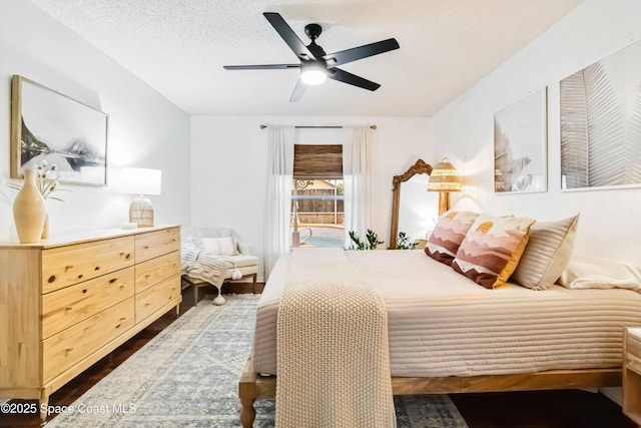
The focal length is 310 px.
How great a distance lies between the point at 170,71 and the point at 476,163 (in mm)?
3218

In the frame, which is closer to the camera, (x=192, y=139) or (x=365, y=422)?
(x=365, y=422)

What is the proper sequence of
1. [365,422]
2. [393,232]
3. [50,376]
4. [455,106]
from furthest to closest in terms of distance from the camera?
[393,232] → [455,106] → [50,376] → [365,422]

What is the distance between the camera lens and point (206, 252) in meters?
3.96

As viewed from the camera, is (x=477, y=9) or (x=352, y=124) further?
(x=352, y=124)

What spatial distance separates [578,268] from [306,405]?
1.61 metres

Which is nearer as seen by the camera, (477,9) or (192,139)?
(477,9)

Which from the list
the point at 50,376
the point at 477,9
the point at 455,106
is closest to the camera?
the point at 50,376

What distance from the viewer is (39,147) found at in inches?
80.3

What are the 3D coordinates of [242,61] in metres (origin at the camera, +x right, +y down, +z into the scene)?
(-0.69, -1.35, 2.76)

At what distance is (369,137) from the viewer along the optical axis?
4527 mm

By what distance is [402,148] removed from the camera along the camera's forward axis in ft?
15.1

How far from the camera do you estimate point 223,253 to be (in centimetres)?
406

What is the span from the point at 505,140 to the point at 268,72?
89.3 inches

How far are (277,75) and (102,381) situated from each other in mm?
2847

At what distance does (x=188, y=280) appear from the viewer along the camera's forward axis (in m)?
3.51

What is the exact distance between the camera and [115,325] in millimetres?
2176

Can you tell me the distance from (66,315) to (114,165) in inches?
62.3

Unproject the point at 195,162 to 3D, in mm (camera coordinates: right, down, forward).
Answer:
(-1815, -743, 4547)

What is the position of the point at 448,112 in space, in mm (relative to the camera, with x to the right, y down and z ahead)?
(1648, -1305, 4031)

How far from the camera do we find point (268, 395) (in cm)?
140

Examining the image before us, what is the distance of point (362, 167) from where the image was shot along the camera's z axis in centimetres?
450

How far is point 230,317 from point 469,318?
7.81ft
